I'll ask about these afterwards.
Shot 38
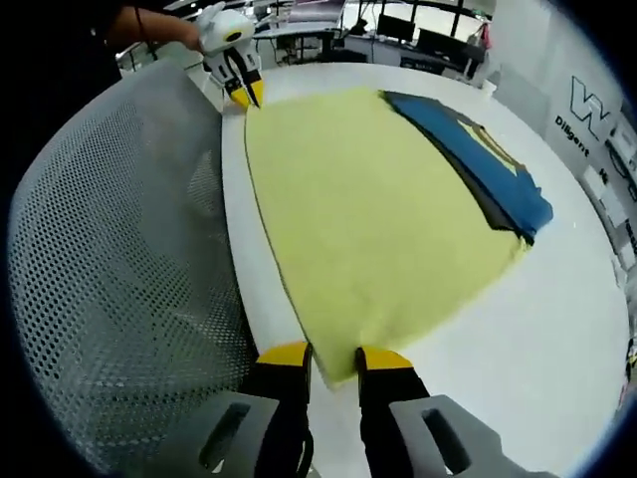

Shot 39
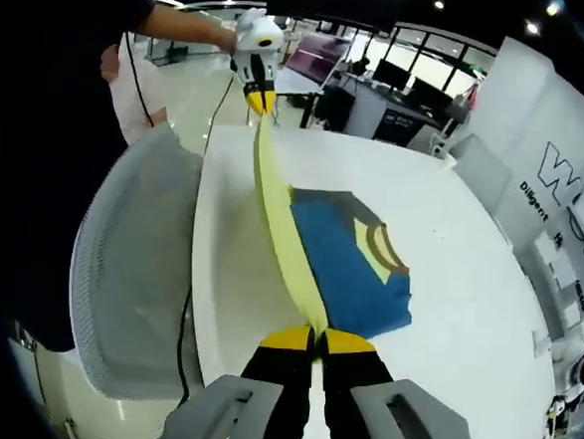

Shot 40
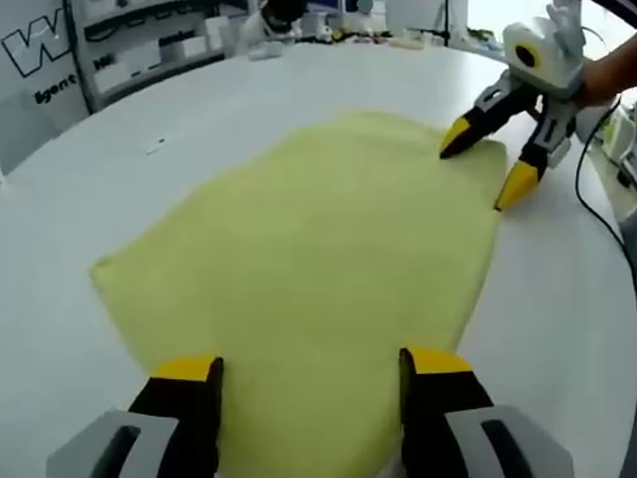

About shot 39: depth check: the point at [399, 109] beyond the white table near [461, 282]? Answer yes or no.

Yes

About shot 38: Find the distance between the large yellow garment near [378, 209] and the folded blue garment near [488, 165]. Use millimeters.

Approximately 220 mm.

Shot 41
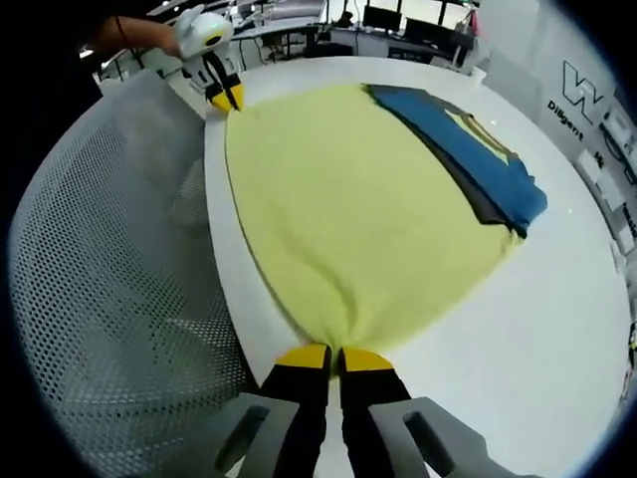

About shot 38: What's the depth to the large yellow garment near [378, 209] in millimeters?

176 mm.

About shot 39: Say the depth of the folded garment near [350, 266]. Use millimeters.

Around 367 mm.

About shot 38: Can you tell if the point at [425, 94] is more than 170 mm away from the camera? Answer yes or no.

Yes

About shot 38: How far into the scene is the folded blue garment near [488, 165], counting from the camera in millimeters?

About 230 mm.

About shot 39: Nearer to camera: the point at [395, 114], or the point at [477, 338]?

The point at [477, 338] is nearer the lens.

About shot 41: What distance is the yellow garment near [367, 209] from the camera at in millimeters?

Depth: 175 mm.

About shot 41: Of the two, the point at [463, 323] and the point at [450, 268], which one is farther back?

The point at [450, 268] is the more distant one.

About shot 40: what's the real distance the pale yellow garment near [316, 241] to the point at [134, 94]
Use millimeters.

887 mm

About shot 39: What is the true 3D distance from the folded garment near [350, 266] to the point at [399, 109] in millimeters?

2196 mm or so.

